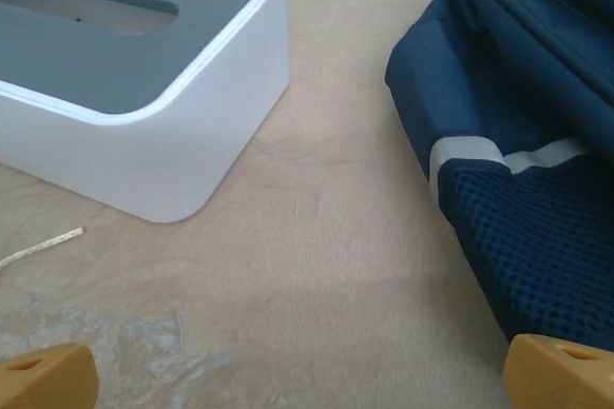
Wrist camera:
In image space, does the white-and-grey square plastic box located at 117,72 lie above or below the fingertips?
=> The white-and-grey square plastic box located at 117,72 appears above the fingertips in the image.
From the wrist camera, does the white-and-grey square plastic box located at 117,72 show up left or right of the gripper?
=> To center on the white-and-grey square plastic box located at 117,72, the arm must translate left.
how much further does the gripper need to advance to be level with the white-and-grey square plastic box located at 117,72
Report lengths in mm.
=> The along-axis distance from the fingertips to the white-and-grey square plastic box located at 117,72 works out to 99 mm.
